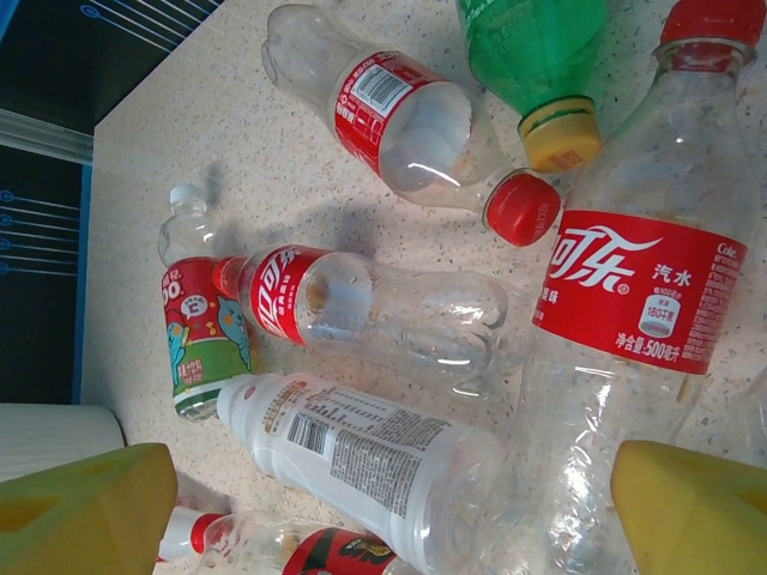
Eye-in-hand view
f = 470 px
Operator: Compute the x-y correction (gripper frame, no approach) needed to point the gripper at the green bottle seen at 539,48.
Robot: right: 6 cm, up: 8 cm
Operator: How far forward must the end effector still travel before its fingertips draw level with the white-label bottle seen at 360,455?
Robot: 9 cm
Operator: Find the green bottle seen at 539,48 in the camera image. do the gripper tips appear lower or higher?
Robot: lower
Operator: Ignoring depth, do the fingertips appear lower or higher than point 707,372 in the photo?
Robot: lower
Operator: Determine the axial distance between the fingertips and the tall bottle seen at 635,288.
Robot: 7 cm
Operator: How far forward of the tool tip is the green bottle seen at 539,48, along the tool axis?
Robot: 15 cm
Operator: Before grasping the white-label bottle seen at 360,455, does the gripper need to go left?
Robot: yes
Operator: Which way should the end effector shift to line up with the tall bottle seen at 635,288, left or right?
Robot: right
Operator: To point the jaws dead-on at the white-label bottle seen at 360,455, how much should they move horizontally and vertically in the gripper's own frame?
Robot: left: 1 cm, down: 9 cm
